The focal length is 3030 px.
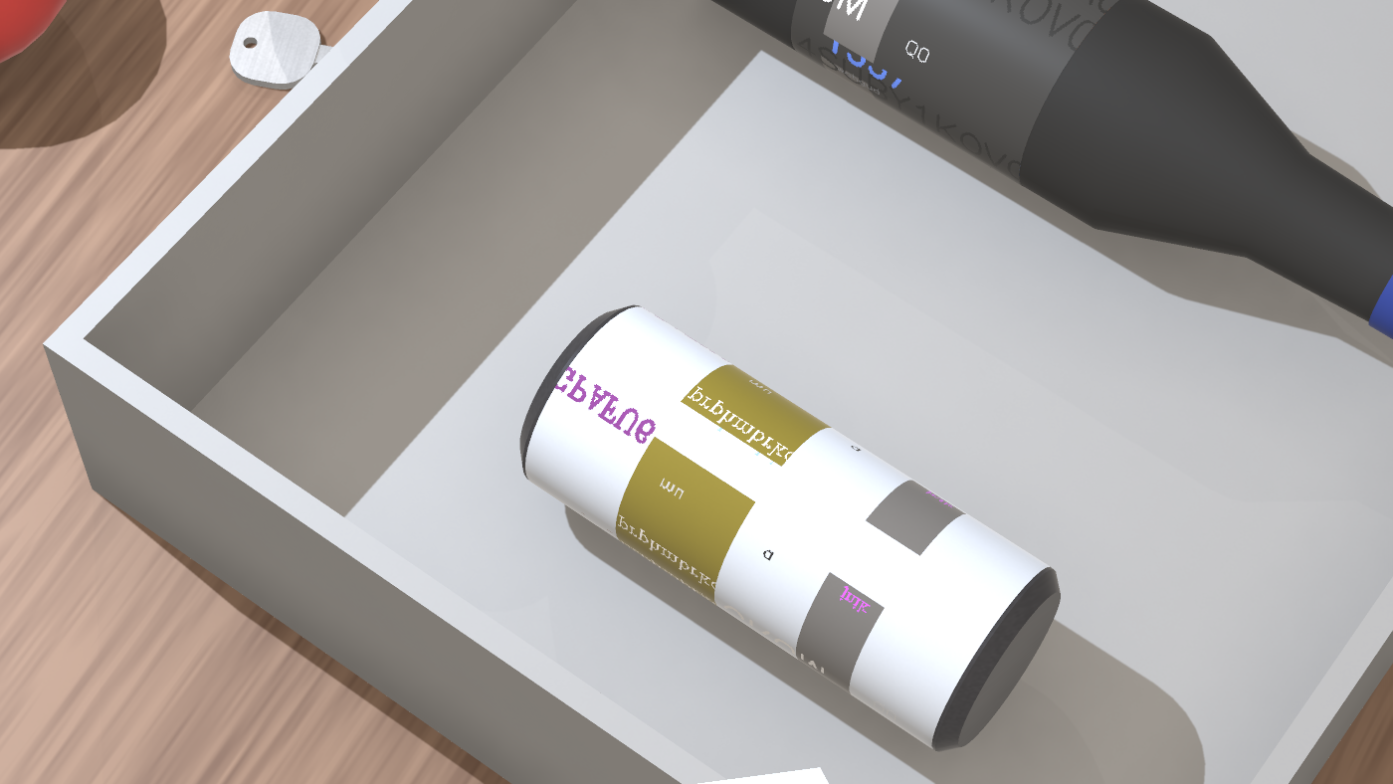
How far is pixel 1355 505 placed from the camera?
0.795 m

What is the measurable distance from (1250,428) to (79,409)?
305mm

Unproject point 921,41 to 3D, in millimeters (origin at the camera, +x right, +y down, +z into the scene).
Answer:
(60, -93, 808)

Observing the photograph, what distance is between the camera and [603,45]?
2.838ft

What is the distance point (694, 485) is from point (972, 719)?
8.8cm

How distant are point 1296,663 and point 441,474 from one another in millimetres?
226

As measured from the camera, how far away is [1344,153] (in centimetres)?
85.0

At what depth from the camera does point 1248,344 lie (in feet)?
2.687

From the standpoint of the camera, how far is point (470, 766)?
759 mm

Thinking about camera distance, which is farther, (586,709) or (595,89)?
(595,89)

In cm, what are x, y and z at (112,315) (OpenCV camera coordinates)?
(-14.2, -1.9, 73.8)

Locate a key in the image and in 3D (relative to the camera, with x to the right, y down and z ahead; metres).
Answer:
(276,50), at (-0.120, -0.097, 0.863)

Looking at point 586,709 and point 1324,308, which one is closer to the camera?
point 586,709

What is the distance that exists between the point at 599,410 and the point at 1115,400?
14.9 cm

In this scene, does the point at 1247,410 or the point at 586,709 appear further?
the point at 1247,410

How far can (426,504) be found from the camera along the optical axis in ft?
2.597

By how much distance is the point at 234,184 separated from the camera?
2.476 feet

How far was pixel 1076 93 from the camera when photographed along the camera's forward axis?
0.793 meters
